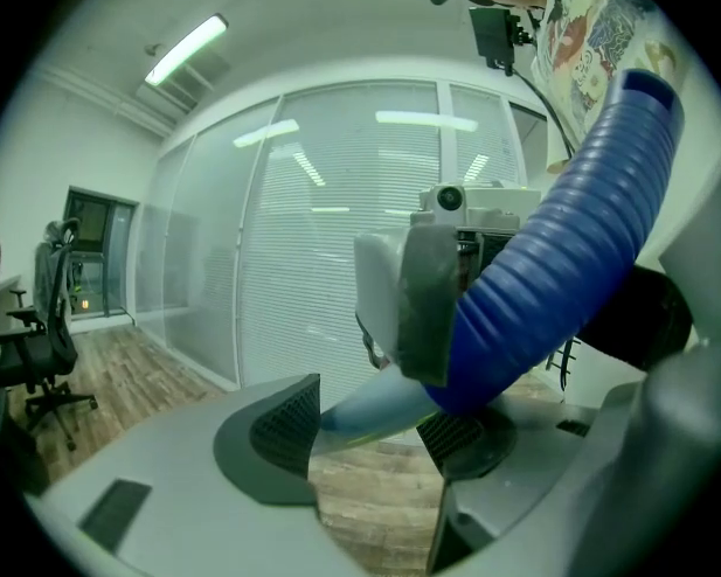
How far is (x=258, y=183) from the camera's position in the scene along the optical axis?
1.02m

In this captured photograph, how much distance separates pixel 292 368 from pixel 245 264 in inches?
29.17

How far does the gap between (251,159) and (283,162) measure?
313 mm

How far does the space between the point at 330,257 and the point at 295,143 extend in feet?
2.85

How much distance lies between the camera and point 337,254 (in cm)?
93.4

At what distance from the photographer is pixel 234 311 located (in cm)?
106.9

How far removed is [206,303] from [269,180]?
1039mm

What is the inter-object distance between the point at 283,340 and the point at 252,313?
28.0 centimetres

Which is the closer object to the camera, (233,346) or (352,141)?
(352,141)

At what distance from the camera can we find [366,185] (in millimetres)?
891

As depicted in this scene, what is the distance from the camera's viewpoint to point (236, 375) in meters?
1.10

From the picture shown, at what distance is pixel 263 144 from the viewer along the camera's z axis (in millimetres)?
1005

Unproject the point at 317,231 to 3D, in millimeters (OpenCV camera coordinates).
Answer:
(-244, -319, 952)

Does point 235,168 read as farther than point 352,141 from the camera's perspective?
Yes

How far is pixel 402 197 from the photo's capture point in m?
0.86

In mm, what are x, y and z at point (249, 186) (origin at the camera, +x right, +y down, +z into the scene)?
(-778, -713, 1020)

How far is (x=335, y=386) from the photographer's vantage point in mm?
970

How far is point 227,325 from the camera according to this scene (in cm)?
109.9

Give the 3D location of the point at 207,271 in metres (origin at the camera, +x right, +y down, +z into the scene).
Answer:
(-1.181, -0.131, 1.120)

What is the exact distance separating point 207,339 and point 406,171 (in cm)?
186.5

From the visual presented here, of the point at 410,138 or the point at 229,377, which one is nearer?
the point at 410,138
